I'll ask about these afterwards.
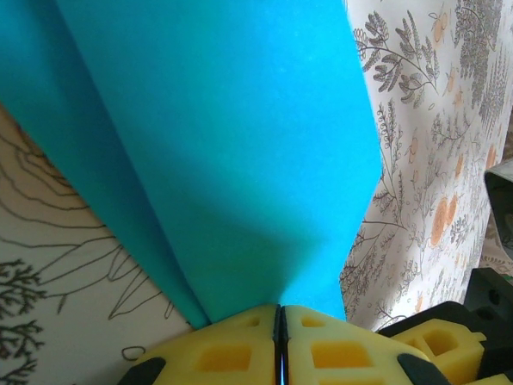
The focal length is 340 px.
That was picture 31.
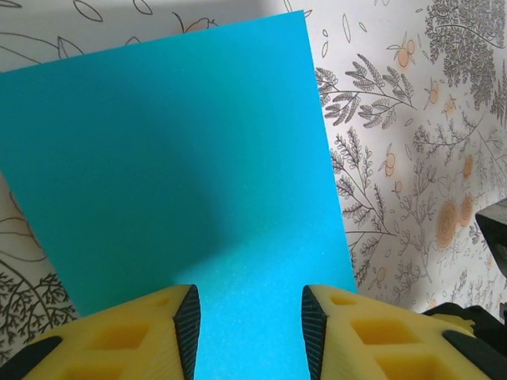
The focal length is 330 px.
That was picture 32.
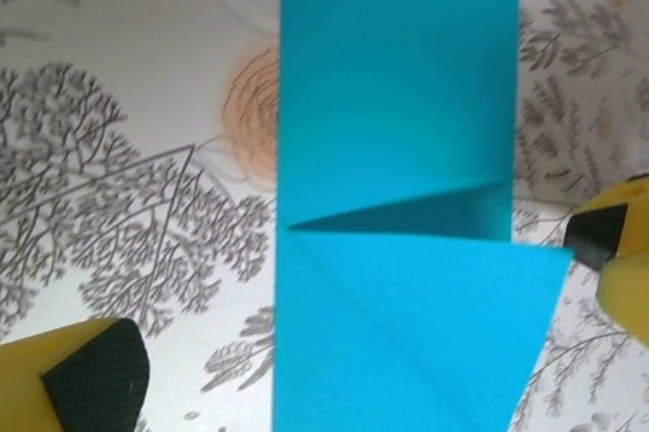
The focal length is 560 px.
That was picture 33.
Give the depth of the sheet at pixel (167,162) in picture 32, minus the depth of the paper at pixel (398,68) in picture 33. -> -9.4 cm
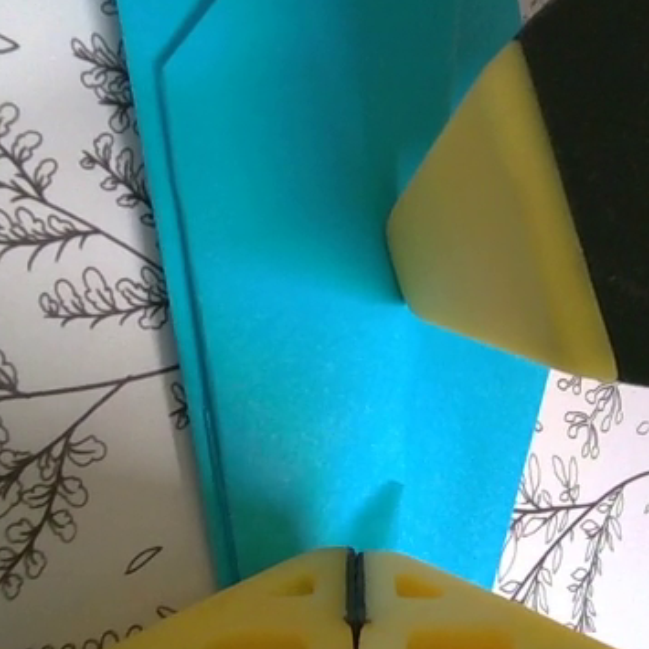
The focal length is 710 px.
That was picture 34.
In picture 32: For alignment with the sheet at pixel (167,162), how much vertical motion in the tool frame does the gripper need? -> up 3.7 cm
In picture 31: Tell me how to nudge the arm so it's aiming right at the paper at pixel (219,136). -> left 1.3 cm, up 5.3 cm
